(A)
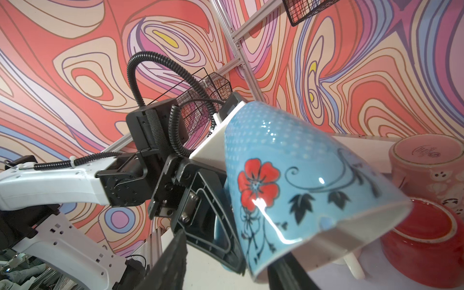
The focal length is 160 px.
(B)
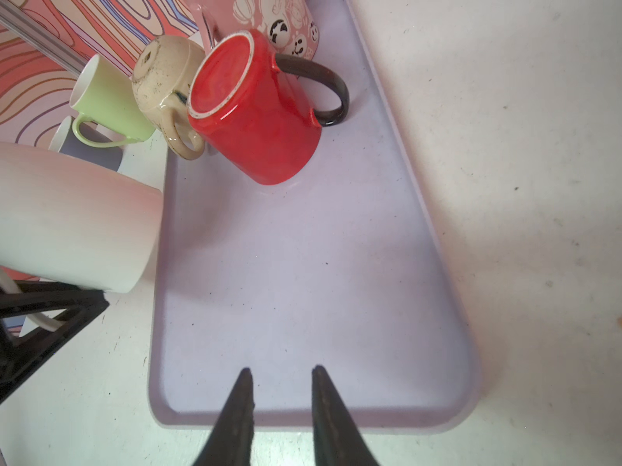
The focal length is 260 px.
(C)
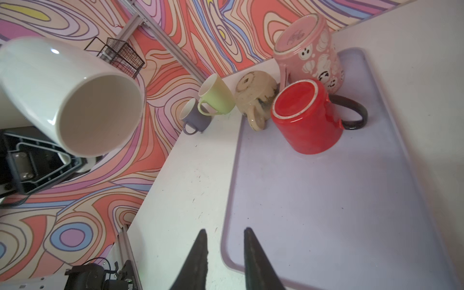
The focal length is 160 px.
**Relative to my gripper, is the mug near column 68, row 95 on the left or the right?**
Left

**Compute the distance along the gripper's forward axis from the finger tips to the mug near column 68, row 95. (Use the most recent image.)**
6.0 cm

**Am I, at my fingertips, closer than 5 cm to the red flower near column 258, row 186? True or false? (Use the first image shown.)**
True

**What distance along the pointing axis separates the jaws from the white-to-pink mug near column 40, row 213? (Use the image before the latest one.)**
8.6 cm

